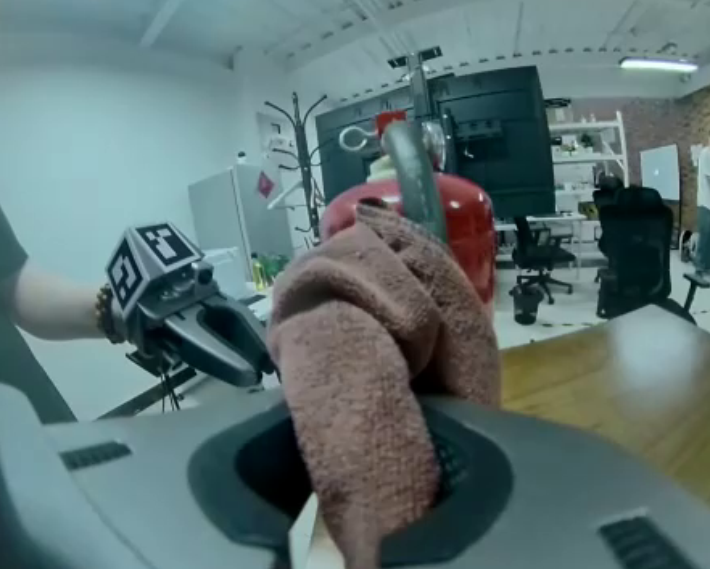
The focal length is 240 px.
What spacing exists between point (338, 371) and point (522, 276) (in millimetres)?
3033

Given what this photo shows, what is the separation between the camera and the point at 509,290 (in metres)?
2.419

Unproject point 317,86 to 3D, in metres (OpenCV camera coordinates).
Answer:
(-0.516, -2.701, 2.672)

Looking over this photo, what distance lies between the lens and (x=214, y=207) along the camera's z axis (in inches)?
59.71

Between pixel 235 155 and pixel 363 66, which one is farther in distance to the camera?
pixel 363 66

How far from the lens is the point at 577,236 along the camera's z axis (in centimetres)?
208.6

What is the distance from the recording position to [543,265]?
2.063m

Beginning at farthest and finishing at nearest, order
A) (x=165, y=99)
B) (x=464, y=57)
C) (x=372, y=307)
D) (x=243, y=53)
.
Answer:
(x=464, y=57)
(x=243, y=53)
(x=165, y=99)
(x=372, y=307)

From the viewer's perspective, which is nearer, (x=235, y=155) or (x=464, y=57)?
(x=235, y=155)

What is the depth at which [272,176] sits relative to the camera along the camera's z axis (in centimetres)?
168.1

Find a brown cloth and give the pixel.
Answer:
(380, 326)

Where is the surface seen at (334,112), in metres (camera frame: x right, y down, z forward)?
(-0.122, -0.991, 1.194)

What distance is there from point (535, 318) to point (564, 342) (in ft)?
5.313

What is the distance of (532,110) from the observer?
0.768 meters

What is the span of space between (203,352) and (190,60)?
104.98 inches

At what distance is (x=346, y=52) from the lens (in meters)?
1.970

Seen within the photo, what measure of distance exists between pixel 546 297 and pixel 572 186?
168.2 cm

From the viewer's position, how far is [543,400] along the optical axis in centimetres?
38.0
